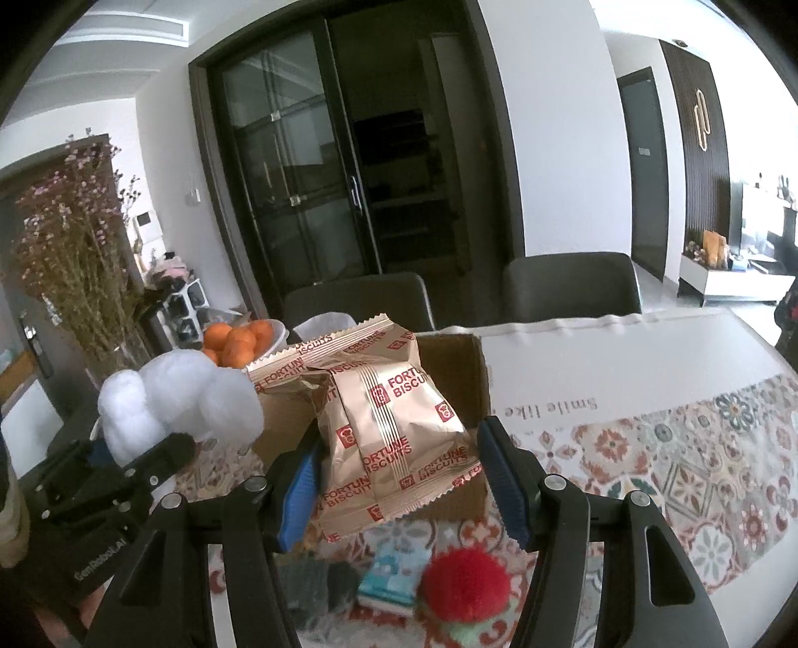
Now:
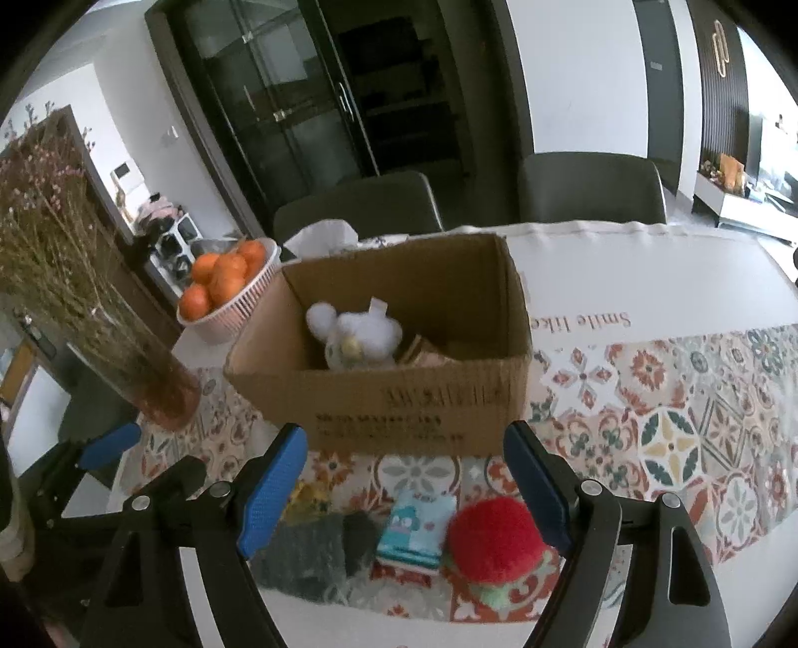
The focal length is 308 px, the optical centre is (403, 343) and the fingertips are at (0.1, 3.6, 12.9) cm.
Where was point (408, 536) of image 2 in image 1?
[387, 579]
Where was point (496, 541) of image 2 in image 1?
[466, 582]
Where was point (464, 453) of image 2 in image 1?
[440, 517]
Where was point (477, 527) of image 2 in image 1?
[449, 570]
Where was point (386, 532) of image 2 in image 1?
[367, 576]
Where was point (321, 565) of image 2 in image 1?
[306, 598]
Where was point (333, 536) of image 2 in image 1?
[319, 575]
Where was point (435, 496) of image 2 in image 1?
[412, 548]
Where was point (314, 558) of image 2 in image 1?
[300, 592]
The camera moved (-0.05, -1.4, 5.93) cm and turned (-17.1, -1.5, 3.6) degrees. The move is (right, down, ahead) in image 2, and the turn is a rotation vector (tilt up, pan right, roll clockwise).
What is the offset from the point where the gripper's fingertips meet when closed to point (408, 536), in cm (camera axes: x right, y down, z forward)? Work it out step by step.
Match in image 1: (387, 579)
Lens distortion: too large to triangulate
Estimated depth ≈ 21.1 cm
Right of the camera ≈ 0.4 cm
Down from the camera ≈ 15.4 cm
Offset = (right, down, depth) - fingertips = (0.4, 15.4, 21.1) - (0.1, 3.6, 12.9) = (0.3, 11.8, 8.2) cm
Between the fingers? no
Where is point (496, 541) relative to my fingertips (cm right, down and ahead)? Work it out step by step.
Match in image 1: (466, 582)
Lens distortion: too large to triangulate
Estimated depth ≈ 17.3 cm
Right of the camera ≈ 6.4 cm
Down from the camera ≈ 13.6 cm
Offset = (right, down, depth) - fingertips = (6.4, 13.6, 17.3) - (0.1, 3.6, 12.9) = (6.3, 10.0, 4.4) cm
Between the fingers? no
